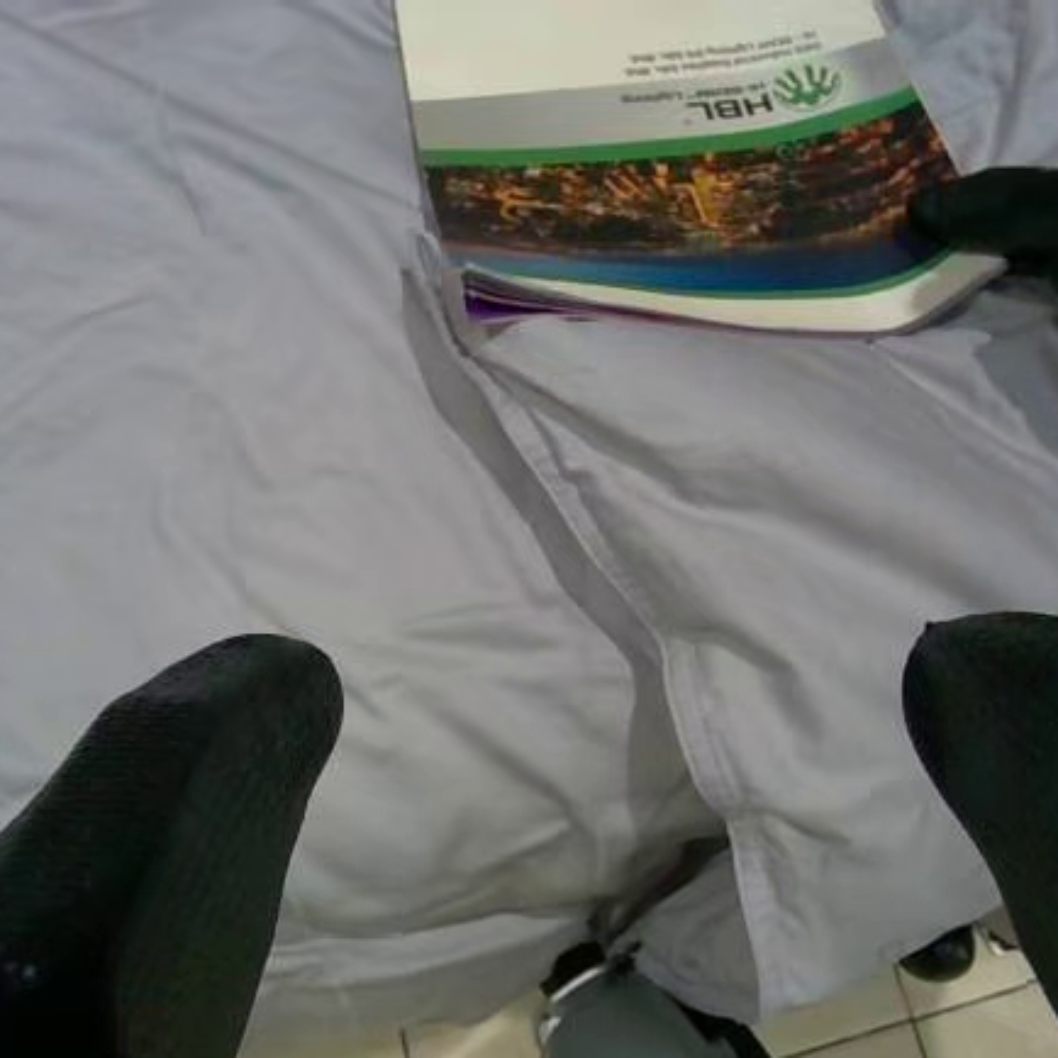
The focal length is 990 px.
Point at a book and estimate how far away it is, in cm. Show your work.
Location: (695, 159)
Edges: (422, 166), (951, 166)
Apparent size = 951 - 422 = 529 px
Real size ≈ 20.2 cm
Depth = focal length * real size / apparent size = 990 * 20.2 / 529 = 37.8 cm
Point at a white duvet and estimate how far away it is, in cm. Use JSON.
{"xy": [137, 391], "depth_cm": 35.0}
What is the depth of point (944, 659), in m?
0.10
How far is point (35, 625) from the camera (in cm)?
32.7
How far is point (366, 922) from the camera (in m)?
0.36
